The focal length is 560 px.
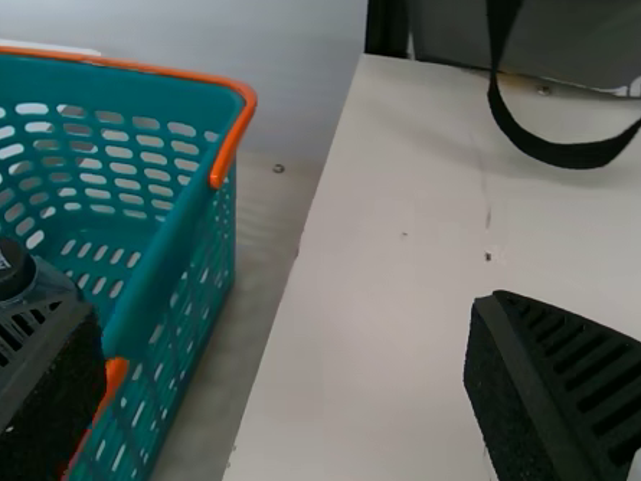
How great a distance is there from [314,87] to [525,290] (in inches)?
19.60

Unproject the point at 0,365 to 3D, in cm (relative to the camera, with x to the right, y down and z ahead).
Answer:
(-5.4, 2.1, 9.4)

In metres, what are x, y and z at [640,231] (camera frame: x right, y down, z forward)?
(0.228, -0.007, 0.397)

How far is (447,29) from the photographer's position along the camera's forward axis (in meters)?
0.477

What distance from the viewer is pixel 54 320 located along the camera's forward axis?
0.105m

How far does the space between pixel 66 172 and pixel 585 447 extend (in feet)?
1.778

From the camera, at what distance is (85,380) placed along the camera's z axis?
0.357ft

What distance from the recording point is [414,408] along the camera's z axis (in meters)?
0.312

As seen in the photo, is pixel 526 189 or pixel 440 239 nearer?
pixel 440 239

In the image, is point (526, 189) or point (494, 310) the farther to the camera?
point (526, 189)

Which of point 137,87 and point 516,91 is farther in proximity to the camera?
point 516,91

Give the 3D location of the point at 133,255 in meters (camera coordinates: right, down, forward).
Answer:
(-0.187, 0.015, 0.562)

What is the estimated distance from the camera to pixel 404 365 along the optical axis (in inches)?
12.98

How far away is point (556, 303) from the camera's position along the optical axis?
35.8 cm

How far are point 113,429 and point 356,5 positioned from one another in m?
0.558

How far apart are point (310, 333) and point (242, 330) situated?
0.175 metres

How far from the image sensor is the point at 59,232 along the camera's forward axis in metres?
0.567

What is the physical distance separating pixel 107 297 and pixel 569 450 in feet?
1.671

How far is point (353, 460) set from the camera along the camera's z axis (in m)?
0.293

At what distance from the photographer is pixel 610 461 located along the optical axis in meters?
0.073

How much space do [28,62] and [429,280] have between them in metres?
0.363

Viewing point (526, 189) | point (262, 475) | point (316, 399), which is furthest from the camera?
point (526, 189)

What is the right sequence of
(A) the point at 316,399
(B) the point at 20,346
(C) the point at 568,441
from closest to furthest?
(C) the point at 568,441 → (B) the point at 20,346 → (A) the point at 316,399
